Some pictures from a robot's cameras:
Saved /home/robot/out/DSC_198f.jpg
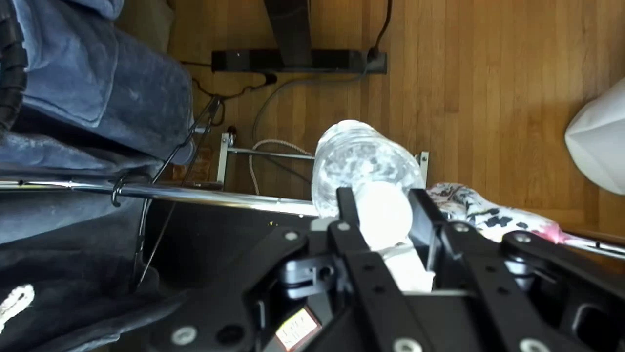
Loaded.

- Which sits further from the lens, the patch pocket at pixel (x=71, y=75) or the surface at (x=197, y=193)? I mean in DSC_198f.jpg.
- My answer is the surface at (x=197, y=193).
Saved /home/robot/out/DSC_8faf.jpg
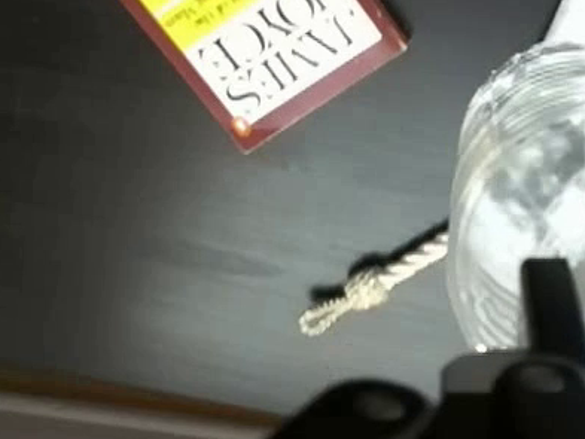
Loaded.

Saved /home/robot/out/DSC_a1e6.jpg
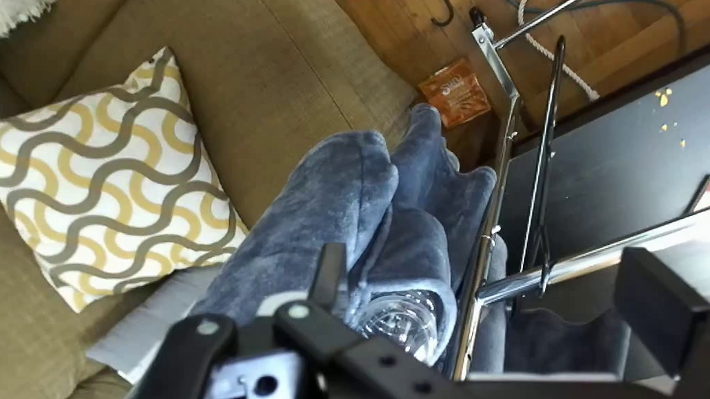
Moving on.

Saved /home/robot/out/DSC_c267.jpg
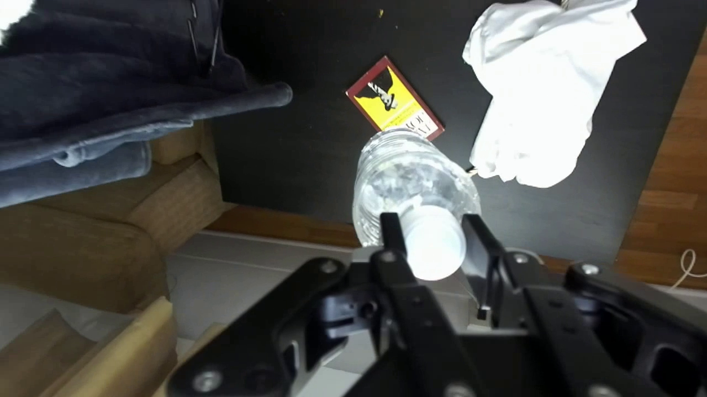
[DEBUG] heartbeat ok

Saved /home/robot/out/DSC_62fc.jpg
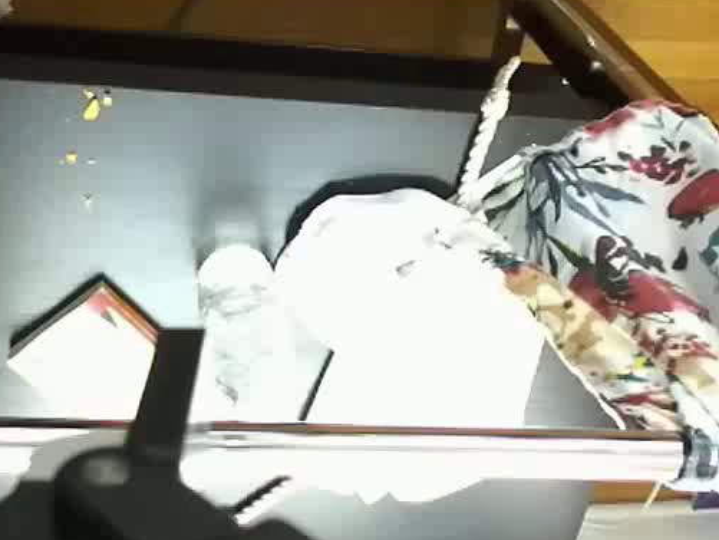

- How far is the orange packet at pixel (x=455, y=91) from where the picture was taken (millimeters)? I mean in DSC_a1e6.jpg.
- Somewhere near 1273 millimeters.
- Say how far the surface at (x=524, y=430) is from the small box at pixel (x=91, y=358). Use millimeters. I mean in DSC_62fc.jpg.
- Around 502 millimeters, point to point.
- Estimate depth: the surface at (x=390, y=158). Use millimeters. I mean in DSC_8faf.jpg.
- I'd estimate 590 millimeters.
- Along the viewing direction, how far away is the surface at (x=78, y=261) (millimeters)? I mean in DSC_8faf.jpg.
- About 659 millimeters from the camera.
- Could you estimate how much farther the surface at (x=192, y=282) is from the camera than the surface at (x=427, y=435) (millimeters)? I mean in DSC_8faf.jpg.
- It's 528 millimeters deeper.
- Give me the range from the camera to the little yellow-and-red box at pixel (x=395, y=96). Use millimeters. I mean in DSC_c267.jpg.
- 784 millimeters.
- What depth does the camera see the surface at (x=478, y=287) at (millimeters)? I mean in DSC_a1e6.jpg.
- 540 millimeters.
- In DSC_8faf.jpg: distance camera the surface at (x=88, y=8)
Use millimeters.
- 588 millimeters, roughly.
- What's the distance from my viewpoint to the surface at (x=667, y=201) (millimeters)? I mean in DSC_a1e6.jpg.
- 812 millimeters, roughly.
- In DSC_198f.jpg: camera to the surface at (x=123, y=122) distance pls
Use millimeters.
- It's 528 millimeters away.
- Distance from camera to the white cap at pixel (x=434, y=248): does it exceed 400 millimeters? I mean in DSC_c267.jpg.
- no
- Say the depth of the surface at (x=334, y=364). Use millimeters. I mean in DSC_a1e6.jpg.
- It's 92 millimeters away.
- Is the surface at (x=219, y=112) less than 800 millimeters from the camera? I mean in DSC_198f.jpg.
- no
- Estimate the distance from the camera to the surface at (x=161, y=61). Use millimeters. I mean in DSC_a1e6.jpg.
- Depth: 965 millimeters.
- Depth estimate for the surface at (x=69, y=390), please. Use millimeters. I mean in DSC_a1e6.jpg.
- Approximately 1079 millimeters.
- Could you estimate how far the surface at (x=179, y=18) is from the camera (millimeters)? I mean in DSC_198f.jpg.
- 1391 millimeters, roughly.
